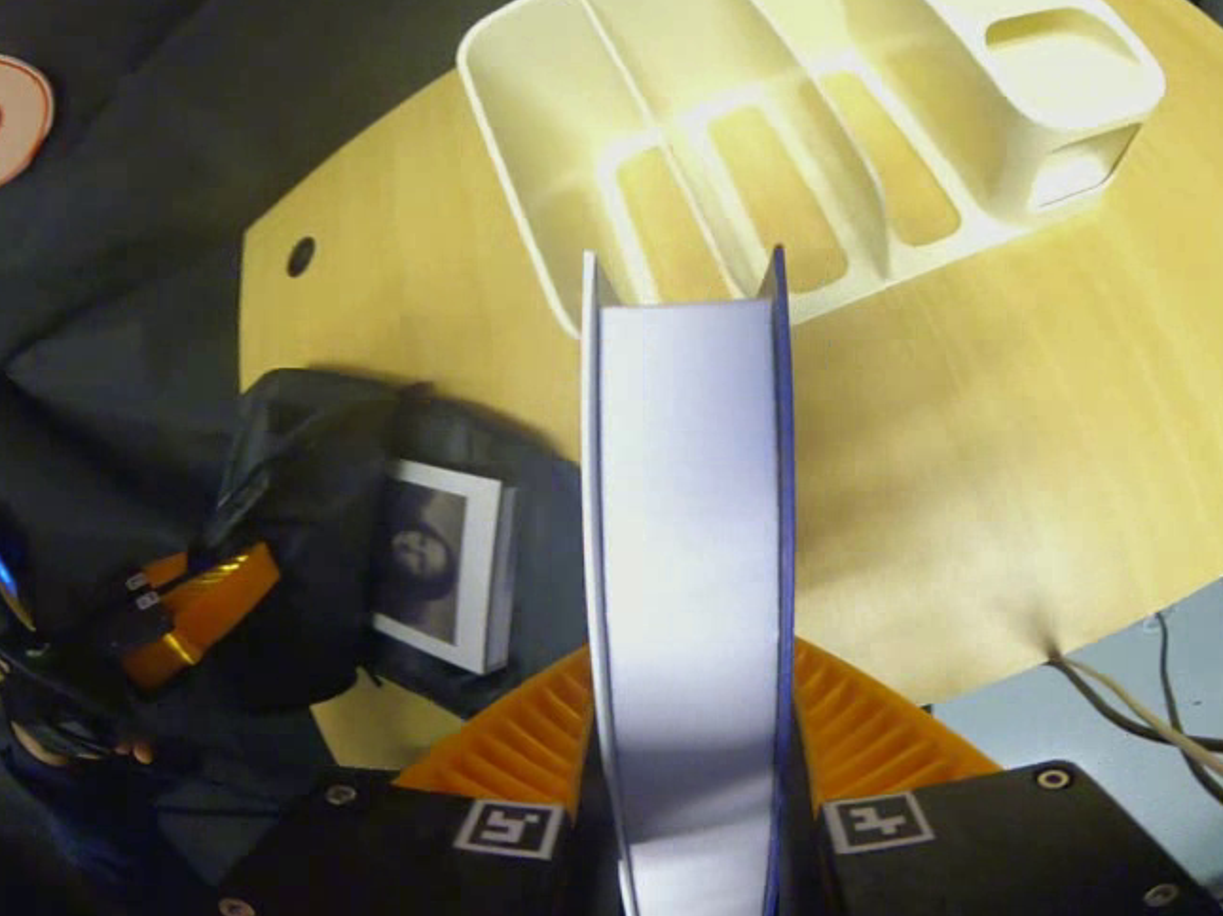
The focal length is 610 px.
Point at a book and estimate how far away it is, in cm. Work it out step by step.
Position in the image: (689, 556)
Edge pixels: (588, 598), (793, 598)
Size in pixels = 793 - 588 = 205 px
Actual size: about 3.7 cm
Depth = focal length * actual size / size in pixels = 610 * 3.7 / 205 = 11.0 cm
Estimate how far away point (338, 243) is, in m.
0.575
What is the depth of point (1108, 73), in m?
0.203
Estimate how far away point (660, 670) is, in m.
0.100
